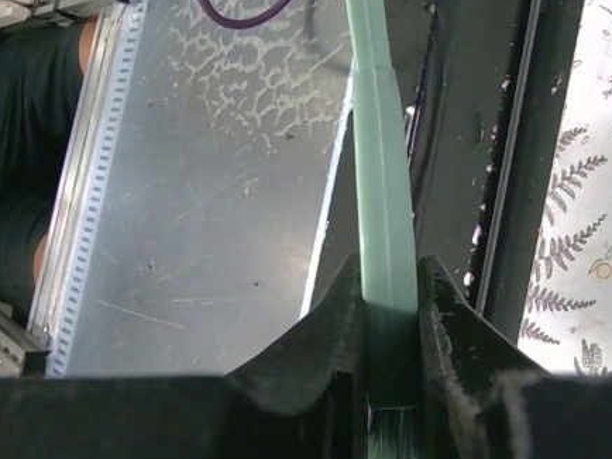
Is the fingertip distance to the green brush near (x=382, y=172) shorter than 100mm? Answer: Yes.
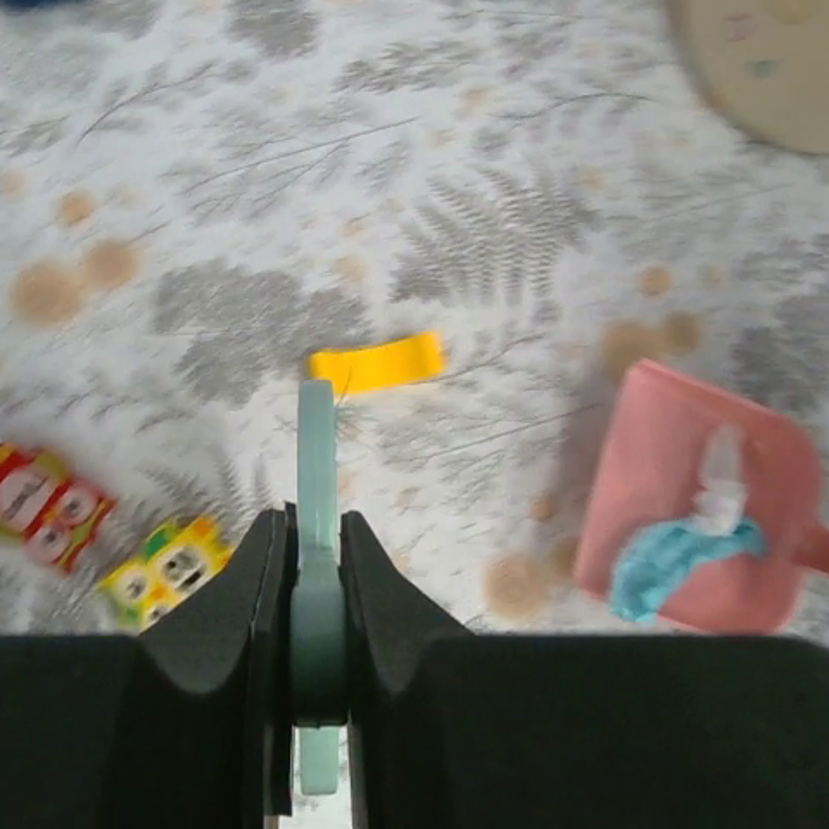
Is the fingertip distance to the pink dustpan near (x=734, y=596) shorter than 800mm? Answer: Yes.
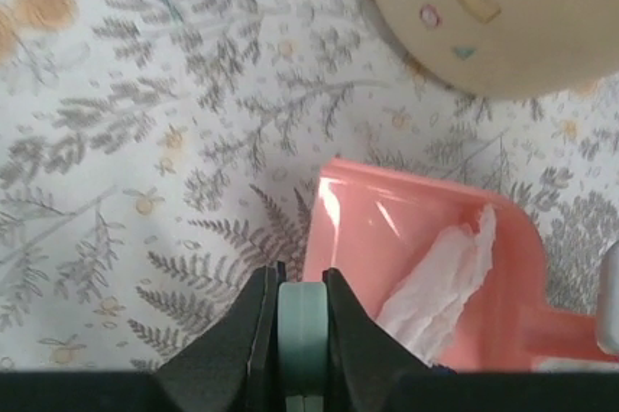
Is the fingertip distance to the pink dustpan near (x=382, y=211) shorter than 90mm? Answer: No.
